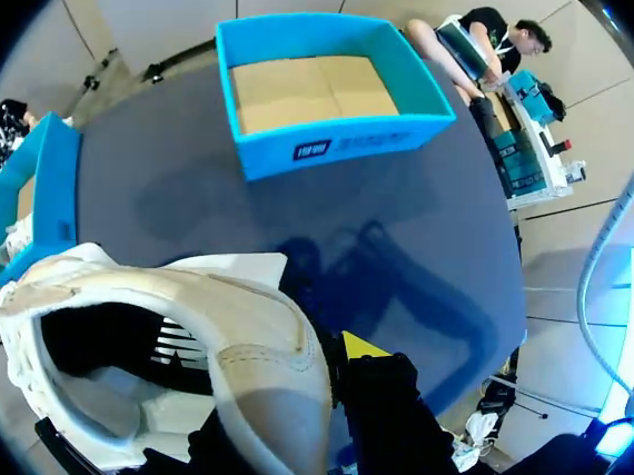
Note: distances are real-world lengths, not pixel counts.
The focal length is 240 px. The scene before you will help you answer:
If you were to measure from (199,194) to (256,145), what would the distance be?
165 mm

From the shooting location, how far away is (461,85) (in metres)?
0.79

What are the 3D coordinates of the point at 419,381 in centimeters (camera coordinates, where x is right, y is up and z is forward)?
(22.2, -30.9, 40.2)

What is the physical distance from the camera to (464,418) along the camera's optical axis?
1.26 m

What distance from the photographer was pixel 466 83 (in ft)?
2.51

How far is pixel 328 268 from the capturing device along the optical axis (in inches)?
15.50

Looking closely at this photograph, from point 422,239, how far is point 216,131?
45.4cm

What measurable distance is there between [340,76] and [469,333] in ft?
2.23

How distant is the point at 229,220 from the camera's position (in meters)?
0.37

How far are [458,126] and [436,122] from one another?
0.946 ft

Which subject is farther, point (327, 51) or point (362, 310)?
point (327, 51)

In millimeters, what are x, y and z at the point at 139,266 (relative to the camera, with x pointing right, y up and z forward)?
(-316, -48, 327)

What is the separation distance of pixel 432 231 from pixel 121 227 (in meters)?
0.61

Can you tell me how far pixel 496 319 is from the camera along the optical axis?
0.47 metres

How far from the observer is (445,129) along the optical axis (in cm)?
49.8

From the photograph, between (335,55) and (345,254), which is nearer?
(345,254)

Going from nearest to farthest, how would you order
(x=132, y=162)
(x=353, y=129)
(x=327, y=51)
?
(x=353, y=129) → (x=132, y=162) → (x=327, y=51)

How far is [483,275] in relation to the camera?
469mm

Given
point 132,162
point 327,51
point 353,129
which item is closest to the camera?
point 353,129

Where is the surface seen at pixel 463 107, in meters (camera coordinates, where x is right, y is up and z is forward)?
(0.445, 0.407, 0.535)

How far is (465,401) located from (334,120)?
7.070 ft

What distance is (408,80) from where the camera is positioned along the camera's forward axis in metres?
0.39

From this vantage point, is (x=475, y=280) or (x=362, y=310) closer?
(x=362, y=310)
